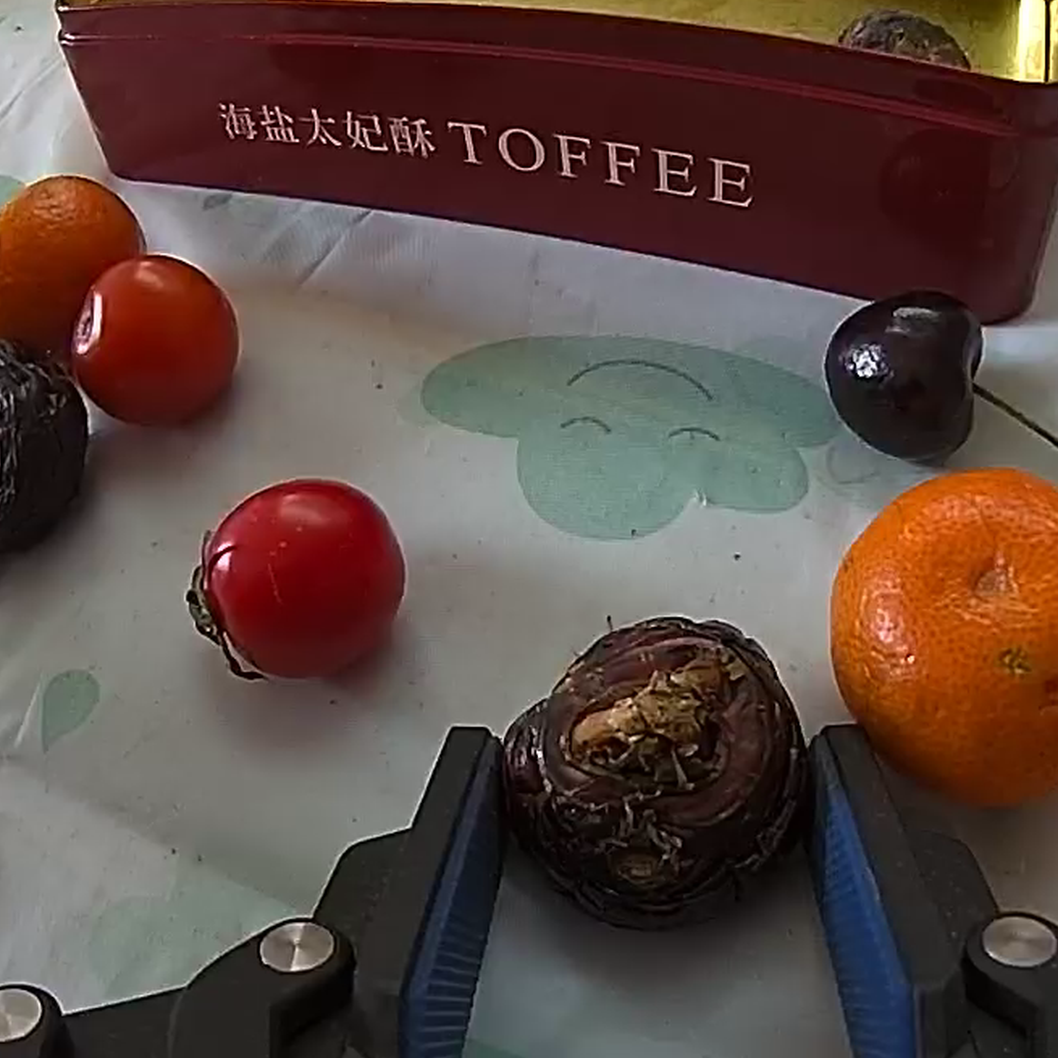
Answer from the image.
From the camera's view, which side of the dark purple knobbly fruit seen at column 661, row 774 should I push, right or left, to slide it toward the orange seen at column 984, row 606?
left
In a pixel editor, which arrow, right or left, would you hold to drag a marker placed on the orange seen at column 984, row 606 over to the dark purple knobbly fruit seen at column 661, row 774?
left
